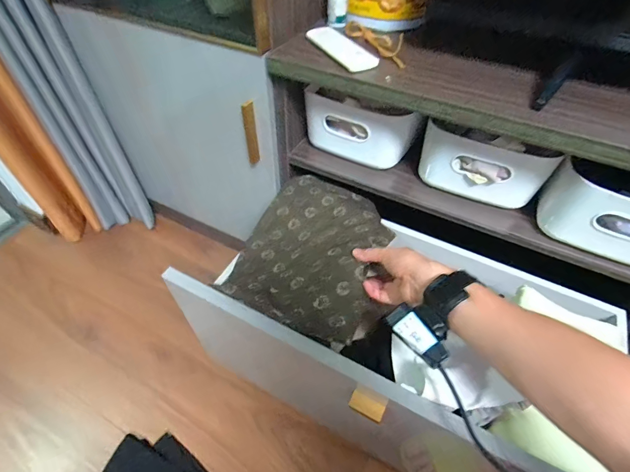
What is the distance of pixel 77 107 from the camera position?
2.657 ft

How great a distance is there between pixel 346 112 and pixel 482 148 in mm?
217

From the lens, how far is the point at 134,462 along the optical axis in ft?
2.148

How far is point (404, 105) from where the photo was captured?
470 mm

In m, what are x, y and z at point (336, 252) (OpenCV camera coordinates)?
(0.031, 0.024, 0.501)

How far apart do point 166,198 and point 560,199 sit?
0.952 meters

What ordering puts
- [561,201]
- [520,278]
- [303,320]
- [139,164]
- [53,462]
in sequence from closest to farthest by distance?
[303,320], [561,201], [520,278], [53,462], [139,164]

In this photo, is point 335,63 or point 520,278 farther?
point 520,278

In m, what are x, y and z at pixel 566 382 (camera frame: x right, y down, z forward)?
(0.187, 0.109, 0.257)

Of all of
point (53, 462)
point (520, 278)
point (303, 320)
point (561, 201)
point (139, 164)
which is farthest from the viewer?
point (139, 164)

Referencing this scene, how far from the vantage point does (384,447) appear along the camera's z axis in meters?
0.666

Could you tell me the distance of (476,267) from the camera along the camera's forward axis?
1.996 ft

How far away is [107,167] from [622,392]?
42.61 inches

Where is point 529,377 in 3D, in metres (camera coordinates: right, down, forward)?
(0.173, 0.114, 0.280)

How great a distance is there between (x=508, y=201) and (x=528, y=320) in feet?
1.017

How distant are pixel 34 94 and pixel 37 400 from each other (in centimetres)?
65.3

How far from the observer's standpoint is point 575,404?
24.8cm

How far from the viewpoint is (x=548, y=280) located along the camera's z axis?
573 mm

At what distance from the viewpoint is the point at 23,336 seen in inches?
32.40

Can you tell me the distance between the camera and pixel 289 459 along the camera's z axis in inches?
26.36

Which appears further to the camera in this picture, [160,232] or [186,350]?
[160,232]

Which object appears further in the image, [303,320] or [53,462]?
[53,462]

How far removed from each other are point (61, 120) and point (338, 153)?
66.3cm
